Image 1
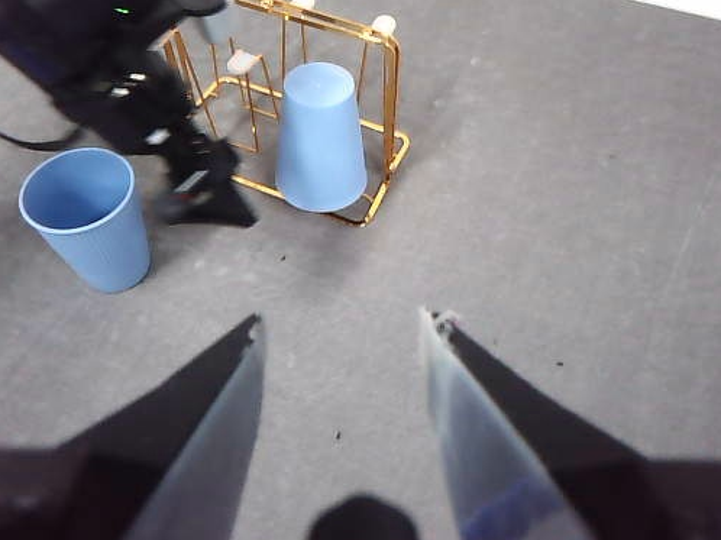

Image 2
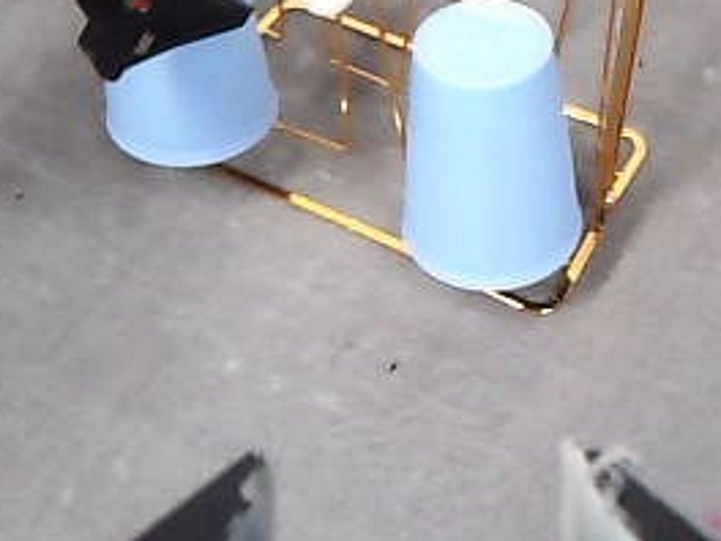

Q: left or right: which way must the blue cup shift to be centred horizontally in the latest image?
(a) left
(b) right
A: (a)
